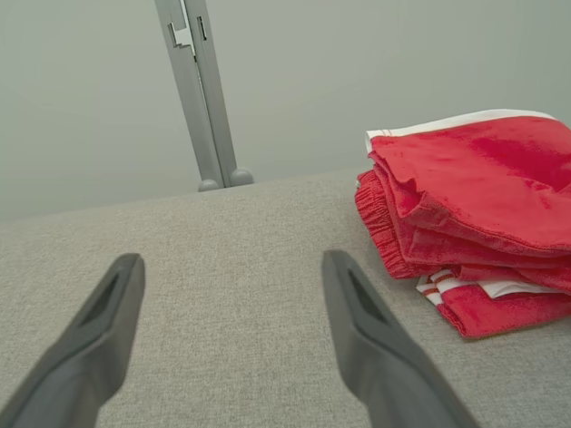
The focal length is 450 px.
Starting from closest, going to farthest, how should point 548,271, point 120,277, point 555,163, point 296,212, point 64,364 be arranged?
point 64,364
point 120,277
point 548,271
point 555,163
point 296,212

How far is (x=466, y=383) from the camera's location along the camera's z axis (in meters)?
0.241

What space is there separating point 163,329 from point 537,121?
29.3 centimetres

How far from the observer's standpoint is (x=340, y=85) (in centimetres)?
72.6

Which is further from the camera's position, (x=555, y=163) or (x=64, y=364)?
(x=555, y=163)

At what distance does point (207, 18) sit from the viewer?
661mm

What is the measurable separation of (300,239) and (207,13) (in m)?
0.451

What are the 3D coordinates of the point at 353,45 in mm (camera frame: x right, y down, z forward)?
(100, -251, 698)

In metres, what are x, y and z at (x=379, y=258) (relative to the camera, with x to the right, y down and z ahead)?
(0.066, 0.032, 0.332)

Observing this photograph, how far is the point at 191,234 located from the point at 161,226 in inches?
1.65

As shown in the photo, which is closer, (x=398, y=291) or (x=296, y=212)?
(x=398, y=291)

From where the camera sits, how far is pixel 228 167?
0.780 meters

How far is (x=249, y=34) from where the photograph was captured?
0.677 meters

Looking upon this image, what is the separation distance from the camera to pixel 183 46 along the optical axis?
67.2 centimetres

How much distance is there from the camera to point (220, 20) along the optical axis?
2.178ft

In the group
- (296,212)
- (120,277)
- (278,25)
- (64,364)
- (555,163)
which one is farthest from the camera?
(278,25)

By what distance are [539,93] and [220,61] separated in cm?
49.7

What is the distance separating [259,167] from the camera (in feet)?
2.597

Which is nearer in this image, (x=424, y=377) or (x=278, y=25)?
(x=424, y=377)

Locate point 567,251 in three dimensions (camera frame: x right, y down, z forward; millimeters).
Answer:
(141, 19, 246)

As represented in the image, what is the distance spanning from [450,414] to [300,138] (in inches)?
28.10

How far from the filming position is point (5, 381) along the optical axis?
26.0cm

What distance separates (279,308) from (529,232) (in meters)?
0.147
